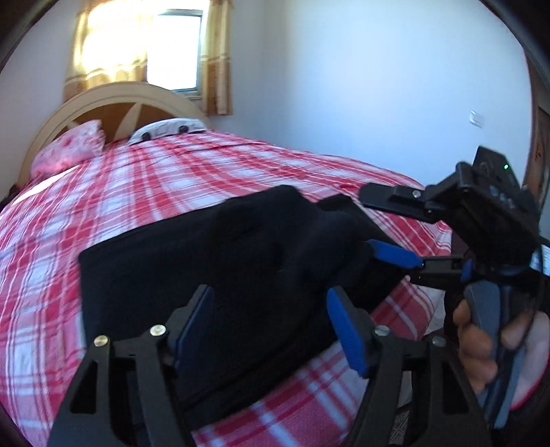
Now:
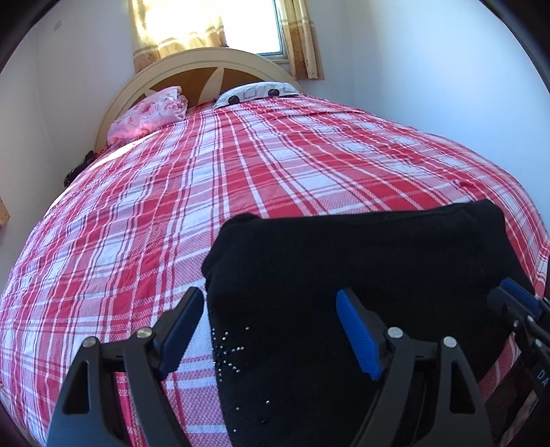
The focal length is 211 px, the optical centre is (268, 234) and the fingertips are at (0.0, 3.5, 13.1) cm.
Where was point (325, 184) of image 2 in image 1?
[214, 201]
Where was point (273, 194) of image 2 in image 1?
[169, 213]
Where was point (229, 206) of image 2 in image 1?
[135, 226]
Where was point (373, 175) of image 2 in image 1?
[257, 191]
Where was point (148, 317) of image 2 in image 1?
[73, 316]
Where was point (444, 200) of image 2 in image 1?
[317, 199]
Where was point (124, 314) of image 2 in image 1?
[55, 320]
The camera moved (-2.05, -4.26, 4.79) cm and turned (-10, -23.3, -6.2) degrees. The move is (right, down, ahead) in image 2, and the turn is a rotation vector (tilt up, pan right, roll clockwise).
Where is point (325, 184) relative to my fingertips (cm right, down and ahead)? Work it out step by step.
Same point in image 1: (214, 201)
Lens distortion: too large to triangulate
Depth ≈ 26.0 cm
Right of the camera ≈ 7.4 cm
Down from the camera ≈ -6.5 cm
From the fingertips = (right, down, depth) − fingertips = (7.4, -6.5, 26.0) − (0.0, 3.5, 13.1) = (7.4, -10.0, 12.9) cm
If I closed now, would that point be between the fingertips? no
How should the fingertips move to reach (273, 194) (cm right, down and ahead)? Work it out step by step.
Same point in image 1: (169, 213)
Lens distortion: too large to triangulate
Depth ≈ 26.1 cm
Right of the camera ≈ 0.6 cm
Down from the camera ≈ -5.1 cm
From the fingertips = (right, down, depth) − fingertips = (0.6, -5.1, 26.1) − (0.0, 3.5, 13.1) = (0.6, -8.6, 13.0) cm
If I closed now, would that point be between the fingertips? no
